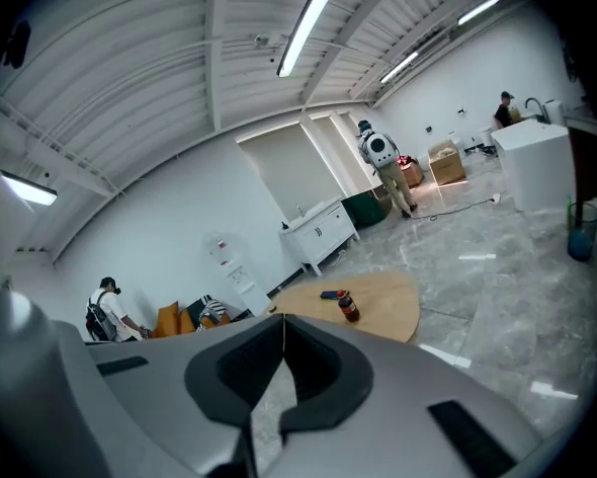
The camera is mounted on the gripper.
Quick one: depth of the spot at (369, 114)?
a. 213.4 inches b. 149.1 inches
b. 149.1 inches
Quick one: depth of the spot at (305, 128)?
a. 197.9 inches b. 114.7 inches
b. 114.7 inches
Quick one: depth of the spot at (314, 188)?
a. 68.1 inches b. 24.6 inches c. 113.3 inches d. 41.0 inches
c. 113.3 inches
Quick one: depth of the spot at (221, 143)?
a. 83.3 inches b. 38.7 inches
a. 83.3 inches
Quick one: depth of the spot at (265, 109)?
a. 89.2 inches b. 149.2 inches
a. 89.2 inches
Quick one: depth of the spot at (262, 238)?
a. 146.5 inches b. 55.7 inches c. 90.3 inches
c. 90.3 inches
